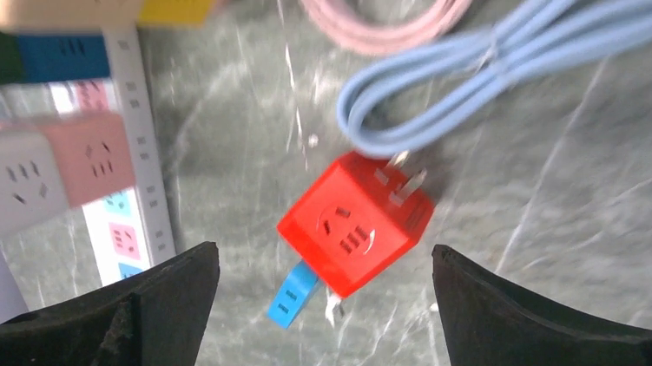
Q: Which side of the socket near column 16, row 198, left or right, should a spoon go if it must sit between the socket near column 16, row 198 and the red plug near column 355, row 222 in the picture?
[a] right [b] left
A: a
Q: If the blue block near column 299, row 284 and the socket near column 16, row 198 were packed into a tray keeping their left-to-right order from the photo, which end would the blue block near column 299, row 284 go in, left or right?
[a] right [b] left
A: a
